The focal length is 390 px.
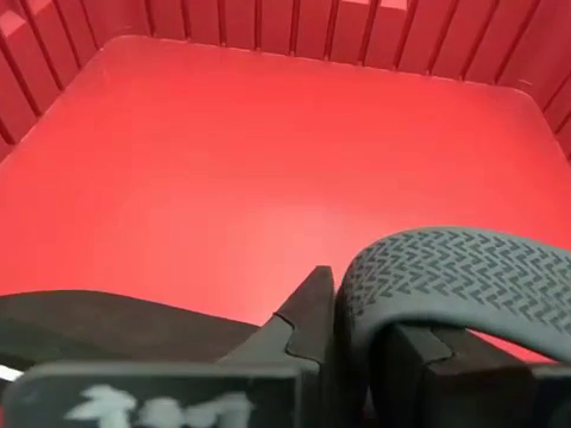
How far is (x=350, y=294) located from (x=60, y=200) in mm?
203

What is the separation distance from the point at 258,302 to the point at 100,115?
18.2 centimetres

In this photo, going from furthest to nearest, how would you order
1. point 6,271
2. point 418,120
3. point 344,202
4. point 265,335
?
1. point 418,120
2. point 344,202
3. point 6,271
4. point 265,335

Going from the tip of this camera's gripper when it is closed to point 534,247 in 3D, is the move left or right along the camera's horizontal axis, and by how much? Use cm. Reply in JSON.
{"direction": "right", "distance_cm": 3.5}

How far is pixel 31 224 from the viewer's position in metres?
0.215

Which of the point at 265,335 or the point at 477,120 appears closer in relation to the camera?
the point at 265,335

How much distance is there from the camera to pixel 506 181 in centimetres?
26.1

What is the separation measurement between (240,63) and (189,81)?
4.8cm

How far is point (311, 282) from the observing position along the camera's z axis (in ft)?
0.302

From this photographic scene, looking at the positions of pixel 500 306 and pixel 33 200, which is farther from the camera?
pixel 33 200

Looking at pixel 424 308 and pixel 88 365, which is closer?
pixel 88 365

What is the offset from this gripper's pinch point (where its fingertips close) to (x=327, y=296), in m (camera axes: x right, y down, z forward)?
(-0.007, -0.001, -0.025)

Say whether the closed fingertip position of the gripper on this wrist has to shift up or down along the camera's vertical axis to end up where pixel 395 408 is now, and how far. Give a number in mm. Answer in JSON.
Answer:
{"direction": "down", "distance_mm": 19}

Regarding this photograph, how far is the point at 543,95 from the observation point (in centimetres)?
31.0

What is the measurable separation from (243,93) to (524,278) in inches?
10.53

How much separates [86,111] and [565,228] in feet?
1.094

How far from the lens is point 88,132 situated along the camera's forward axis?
0.264 metres

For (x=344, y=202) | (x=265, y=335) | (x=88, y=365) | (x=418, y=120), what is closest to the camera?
(x=88, y=365)

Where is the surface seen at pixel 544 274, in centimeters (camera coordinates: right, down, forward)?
(5.1, 1.2, 7.2)

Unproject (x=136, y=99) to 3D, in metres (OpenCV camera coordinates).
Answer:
(-0.110, -0.085, 0.290)

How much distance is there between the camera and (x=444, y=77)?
1.098 feet

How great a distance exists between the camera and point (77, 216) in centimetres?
22.0

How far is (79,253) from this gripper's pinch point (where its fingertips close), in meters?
0.157

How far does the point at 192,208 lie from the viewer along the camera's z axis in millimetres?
230

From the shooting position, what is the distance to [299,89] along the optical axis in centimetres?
31.1

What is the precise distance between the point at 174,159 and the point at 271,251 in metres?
0.094

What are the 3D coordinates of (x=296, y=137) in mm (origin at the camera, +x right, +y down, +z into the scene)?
(9, -55, 275)
